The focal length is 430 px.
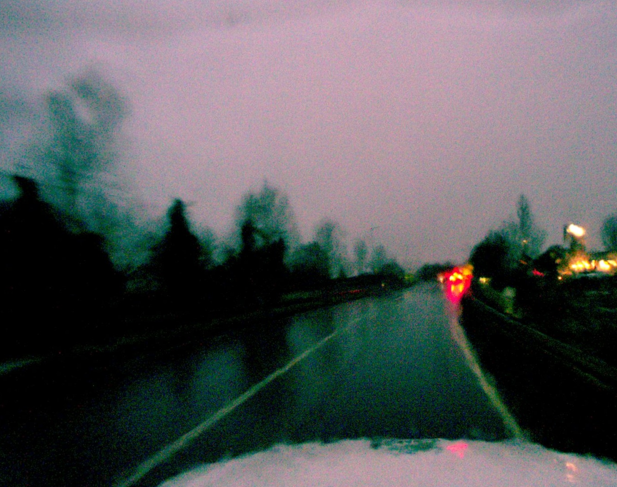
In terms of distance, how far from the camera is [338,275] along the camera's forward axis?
42036 millimetres

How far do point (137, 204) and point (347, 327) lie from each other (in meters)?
7.39

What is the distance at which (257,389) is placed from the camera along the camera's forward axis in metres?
6.20

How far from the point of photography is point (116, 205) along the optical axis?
568 inches

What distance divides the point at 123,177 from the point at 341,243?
97.5ft

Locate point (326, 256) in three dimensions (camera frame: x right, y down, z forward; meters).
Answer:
(1.95, 1.31, 42.13)

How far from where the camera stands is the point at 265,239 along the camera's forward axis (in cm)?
2800

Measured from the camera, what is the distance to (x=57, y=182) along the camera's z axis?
1380cm

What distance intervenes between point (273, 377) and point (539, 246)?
20.4 metres

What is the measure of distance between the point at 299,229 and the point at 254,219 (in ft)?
9.17

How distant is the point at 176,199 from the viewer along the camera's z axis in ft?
200

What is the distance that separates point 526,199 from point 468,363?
738 inches

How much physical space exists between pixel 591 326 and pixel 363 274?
141 feet

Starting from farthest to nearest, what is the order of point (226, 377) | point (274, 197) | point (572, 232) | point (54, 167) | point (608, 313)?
point (572, 232)
point (274, 197)
point (608, 313)
point (54, 167)
point (226, 377)

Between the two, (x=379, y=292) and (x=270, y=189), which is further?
(x=379, y=292)

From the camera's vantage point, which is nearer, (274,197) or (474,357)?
(474,357)

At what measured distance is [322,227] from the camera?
43327 millimetres

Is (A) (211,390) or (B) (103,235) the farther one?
(B) (103,235)

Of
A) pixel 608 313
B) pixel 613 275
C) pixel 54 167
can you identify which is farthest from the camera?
pixel 613 275

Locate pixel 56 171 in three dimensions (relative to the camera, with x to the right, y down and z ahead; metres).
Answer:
(-6.59, -1.86, 13.58)

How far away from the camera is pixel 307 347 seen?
9697mm

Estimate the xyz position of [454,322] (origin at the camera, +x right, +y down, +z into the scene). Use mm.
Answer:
(4795, 2566, 13417)

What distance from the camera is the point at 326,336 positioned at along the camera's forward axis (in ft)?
35.6
